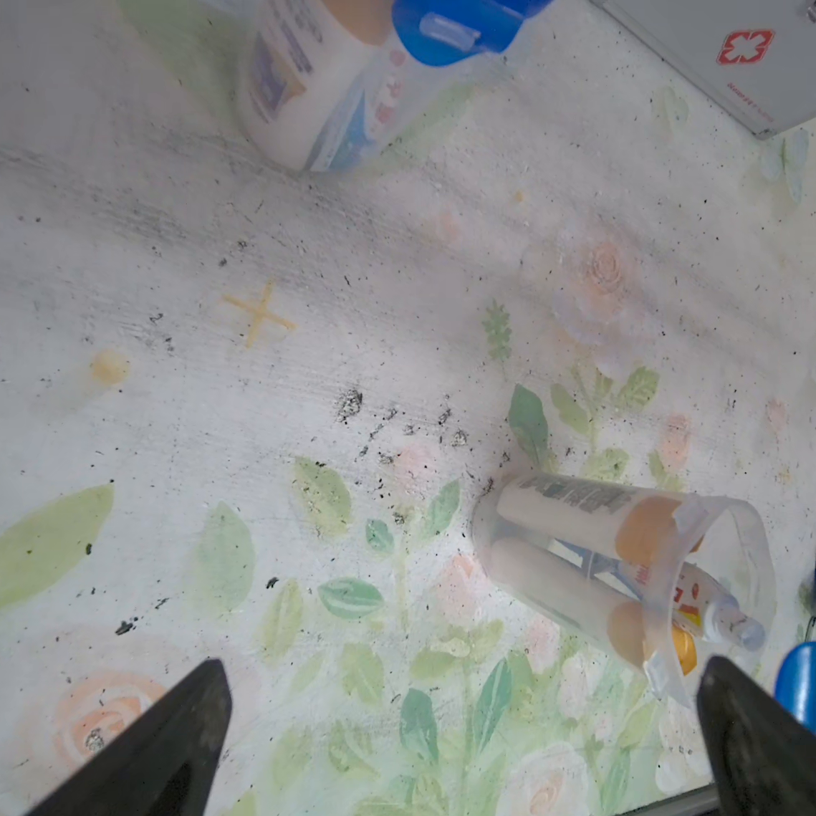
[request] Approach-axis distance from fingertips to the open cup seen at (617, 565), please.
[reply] I'd say 10 centimetres.
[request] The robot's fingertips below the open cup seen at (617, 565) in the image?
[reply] Yes.
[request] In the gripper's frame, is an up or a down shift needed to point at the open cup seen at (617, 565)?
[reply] It's down in the gripper's frame.
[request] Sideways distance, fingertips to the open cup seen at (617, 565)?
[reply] Something like 7 centimetres right.
